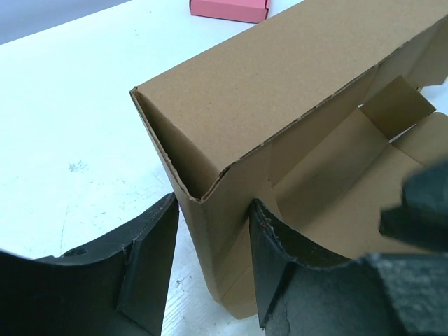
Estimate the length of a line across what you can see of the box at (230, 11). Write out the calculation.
Physical size ≈ 12.7 cm
Edge pixels: (190, 11), (268, 11)
Size in the image = 268 - 190 = 78 px
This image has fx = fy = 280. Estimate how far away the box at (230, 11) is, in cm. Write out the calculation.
Depth = focal length * physical size / size in the image = 280 * 12.7 / 78 = 45.6 cm
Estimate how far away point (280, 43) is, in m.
0.138
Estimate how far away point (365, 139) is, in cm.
32.6
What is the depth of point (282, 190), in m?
0.284
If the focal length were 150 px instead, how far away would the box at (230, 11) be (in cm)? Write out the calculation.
Depth = focal length * physical size / size in the image = 150 * 12.7 / 78 = 24.4 cm
